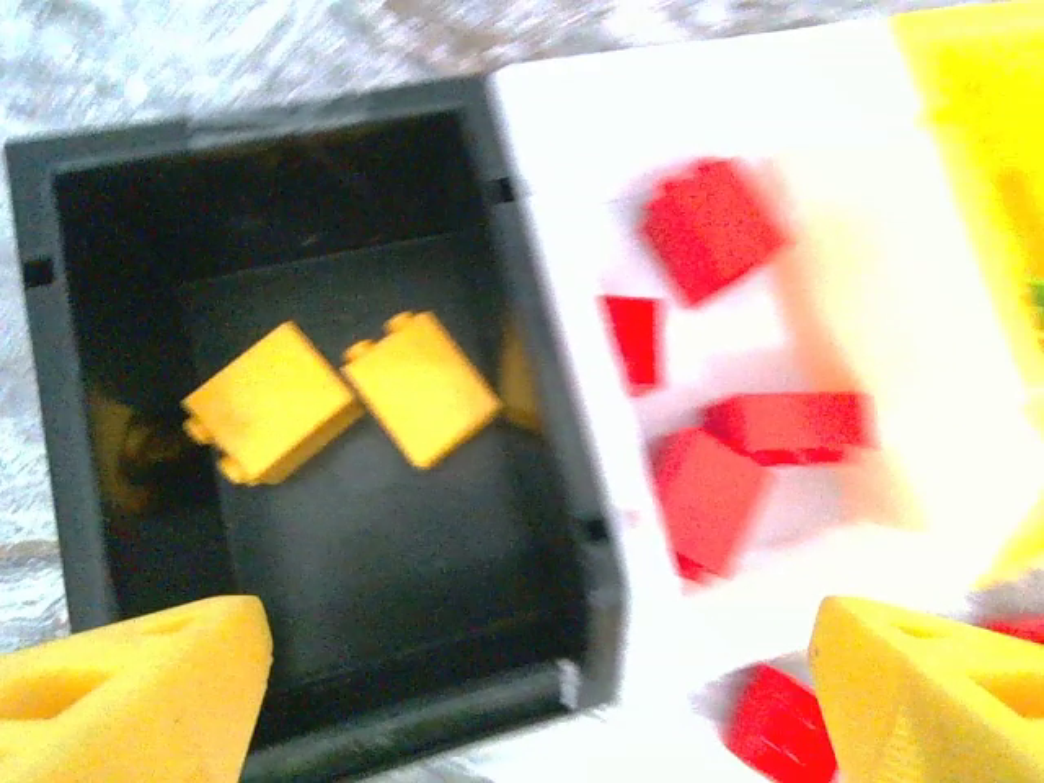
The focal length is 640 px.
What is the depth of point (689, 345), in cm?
24.7
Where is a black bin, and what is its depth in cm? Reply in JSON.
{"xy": [444, 602], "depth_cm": 21.9}
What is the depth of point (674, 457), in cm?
20.8
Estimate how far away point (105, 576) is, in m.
0.137
